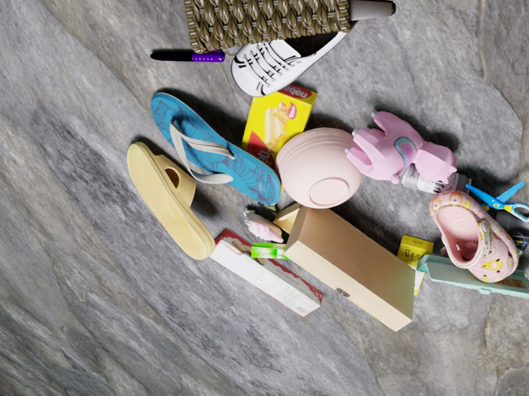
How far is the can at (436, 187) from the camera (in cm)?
92.9
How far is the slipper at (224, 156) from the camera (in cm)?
96.6
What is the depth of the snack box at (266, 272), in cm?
126.3
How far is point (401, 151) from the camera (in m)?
0.836
